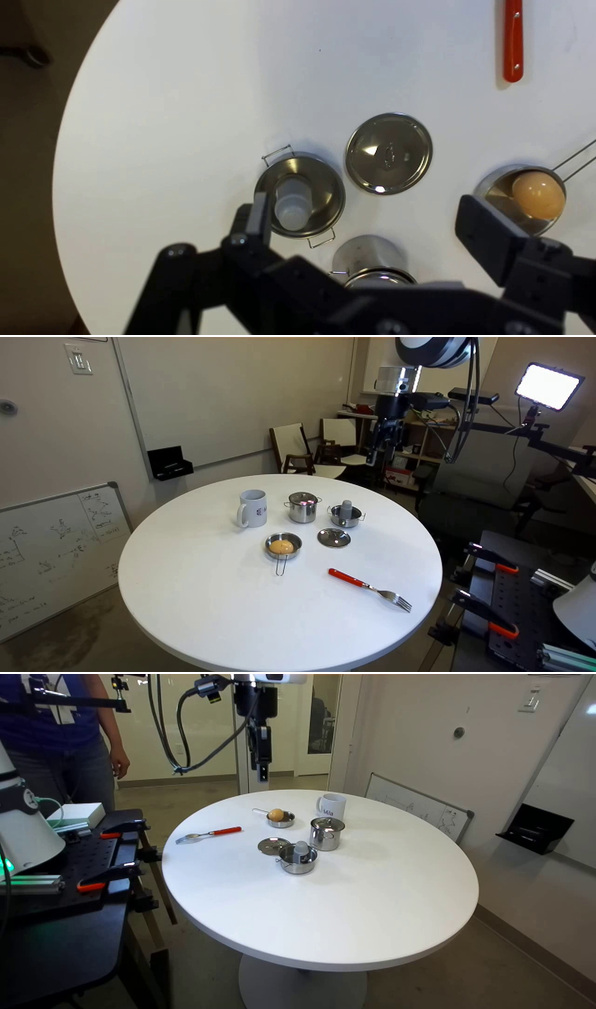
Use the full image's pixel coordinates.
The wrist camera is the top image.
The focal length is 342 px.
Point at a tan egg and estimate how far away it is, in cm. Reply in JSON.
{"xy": [539, 196], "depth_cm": 36.8}
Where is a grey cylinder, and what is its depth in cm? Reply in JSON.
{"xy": [294, 207], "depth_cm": 33.1}
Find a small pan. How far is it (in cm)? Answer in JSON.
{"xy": [503, 191], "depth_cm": 39.1}
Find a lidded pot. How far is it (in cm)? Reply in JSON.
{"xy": [369, 256], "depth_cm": 39.0}
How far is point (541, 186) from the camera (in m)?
0.369
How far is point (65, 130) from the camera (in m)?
0.383
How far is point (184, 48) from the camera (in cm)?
35.4
